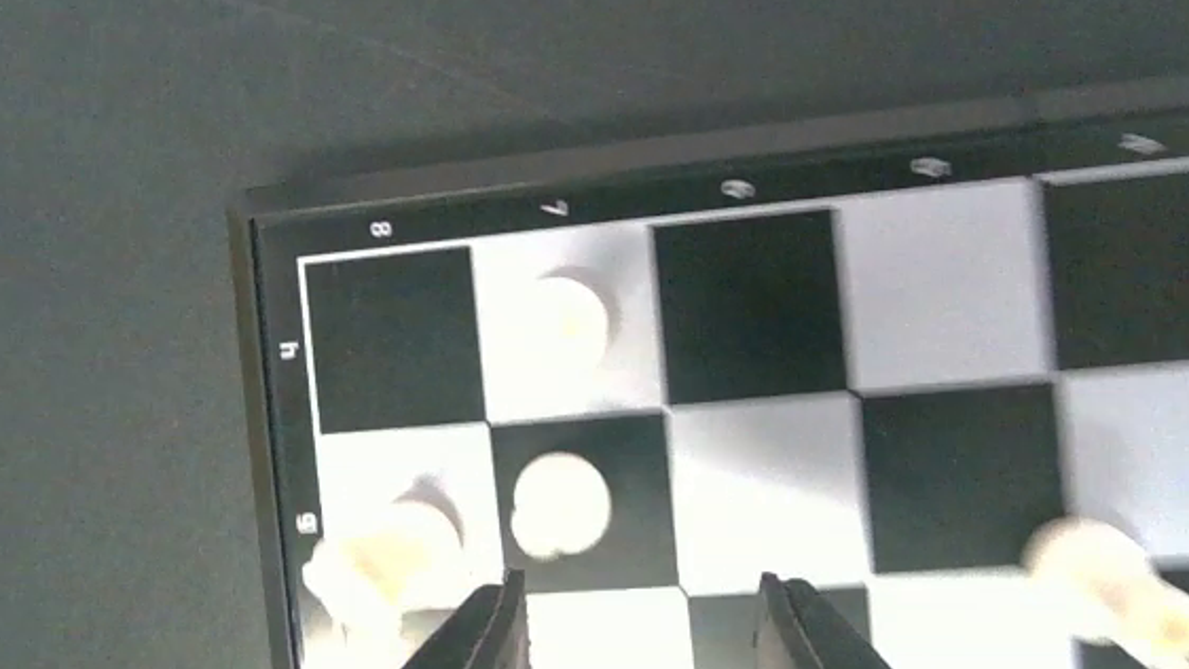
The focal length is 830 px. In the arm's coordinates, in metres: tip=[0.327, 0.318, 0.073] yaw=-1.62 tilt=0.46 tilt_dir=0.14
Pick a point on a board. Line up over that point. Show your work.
Board: at (915, 335)
Going straight down, the gripper lands at: (666, 531)
Error right in the picture ≈ 0.041 m
Error up in the picture ≈ 0.033 m
Picture right, in the arm's axes = (cos(yaw), sin(yaw)) = (cos(-1.62), sin(-1.62)) = (-0.049, -0.999)
Picture up, in the arm's axes = (-sin(yaw), cos(yaw)) = (0.999, -0.049)
Move = error right × picture right + error up × picture up = 0.041 × (-0.049, -0.999) + 0.033 × (0.999, -0.049) = (0.031, -0.043) m
New position = tip + move = (0.327, 0.318) + (0.031, -0.043) = (0.358, 0.275) m
Length of the move = √(0.031² + (-0.043)²) = 0.053 m
Lined up to begin with (within 0.02 m)? 0.053 ≥ 0.02, so no
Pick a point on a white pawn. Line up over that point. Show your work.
White pawn: at (1107, 593)
Going straight down, the gripper lands at: (666, 531)
Error right in the picture ≈ 0.066 m
Error up in the picture ≈ -0.006 m
Picture right, in the arm's axes = (cos(yaw), sin(yaw)) = (cos(-1.62), sin(-1.62)) = (-0.049, -0.999)
Picture up, in the arm's axes = (-sin(yaw), cos(yaw)) = (0.999, -0.049)
Move = error right × picture right + error up × picture up = 0.066 × (-0.049, -0.999) + (-0.006) × (0.999, -0.049) = (-0.009, -0.066) m
New position = tip + move = (0.327, 0.318) + (-0.009, -0.066) = (0.318, 0.252) m
Length of the move = √((-0.009)² + (-0.066)²) = 0.067 m
Lined up to begin with (within 0.02 m)? 0.067 ≥ 0.02, so no
